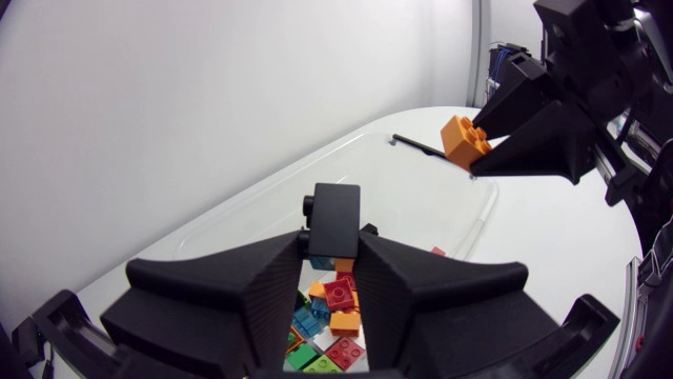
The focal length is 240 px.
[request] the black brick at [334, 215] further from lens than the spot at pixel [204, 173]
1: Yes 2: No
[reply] 2
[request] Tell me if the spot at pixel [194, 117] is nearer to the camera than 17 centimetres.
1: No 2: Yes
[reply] 1
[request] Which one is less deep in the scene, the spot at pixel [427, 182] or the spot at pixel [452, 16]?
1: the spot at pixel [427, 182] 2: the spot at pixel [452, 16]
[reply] 1
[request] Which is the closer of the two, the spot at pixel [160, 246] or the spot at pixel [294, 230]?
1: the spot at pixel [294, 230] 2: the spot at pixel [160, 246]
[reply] 1
